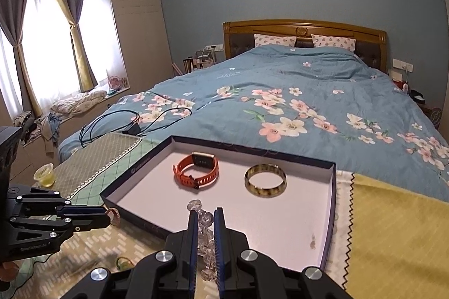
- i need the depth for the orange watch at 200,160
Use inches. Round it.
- approx. 14 in
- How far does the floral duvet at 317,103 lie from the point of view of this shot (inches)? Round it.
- approx. 29 in
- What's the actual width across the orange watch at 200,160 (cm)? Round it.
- approx. 7 cm
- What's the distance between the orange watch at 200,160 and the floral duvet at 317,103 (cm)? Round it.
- approx. 67 cm
